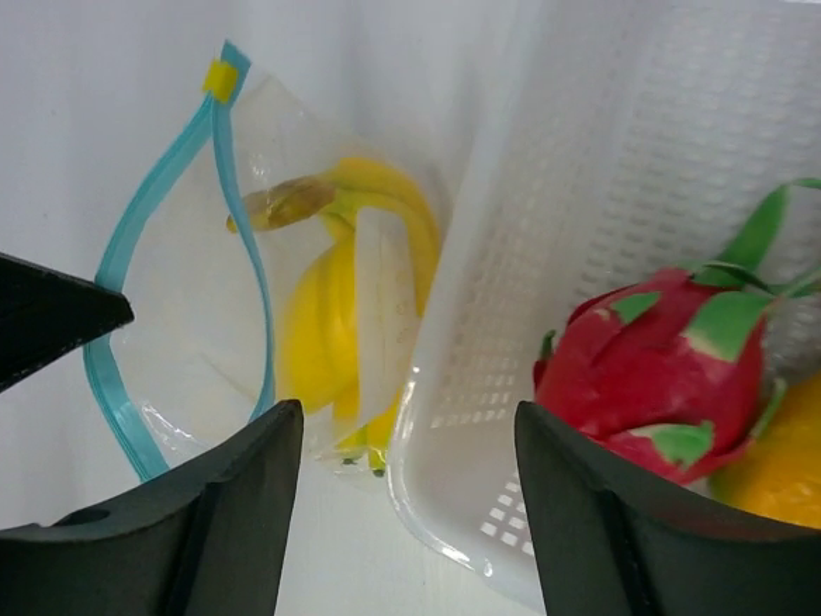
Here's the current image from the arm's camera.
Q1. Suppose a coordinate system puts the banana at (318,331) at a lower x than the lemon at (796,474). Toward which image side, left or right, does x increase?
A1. right

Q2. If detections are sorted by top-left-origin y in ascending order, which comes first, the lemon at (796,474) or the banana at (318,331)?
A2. the banana

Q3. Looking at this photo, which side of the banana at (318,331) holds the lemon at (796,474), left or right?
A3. right

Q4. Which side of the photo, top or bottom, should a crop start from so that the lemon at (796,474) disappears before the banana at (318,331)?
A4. bottom

